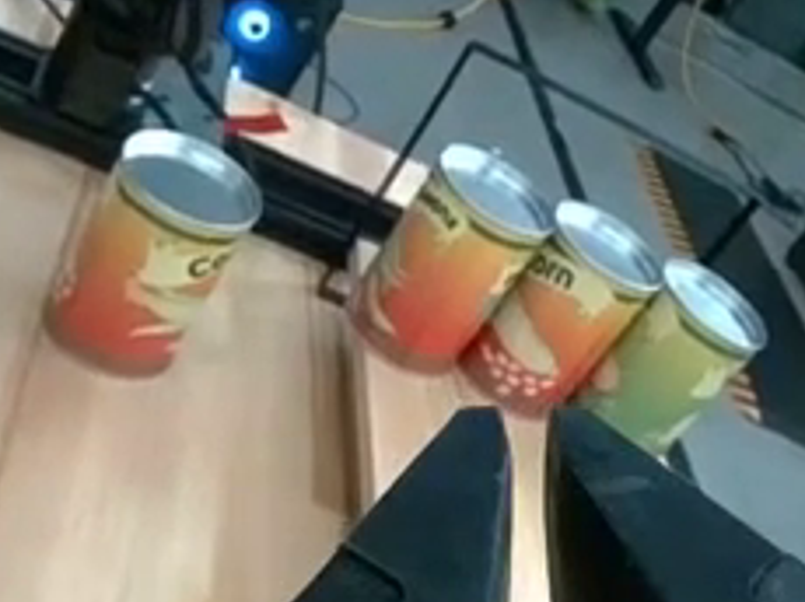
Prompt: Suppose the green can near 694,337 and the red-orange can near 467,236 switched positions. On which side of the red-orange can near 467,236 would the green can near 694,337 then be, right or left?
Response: left

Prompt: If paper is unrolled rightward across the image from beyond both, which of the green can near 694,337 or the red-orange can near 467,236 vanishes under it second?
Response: the green can

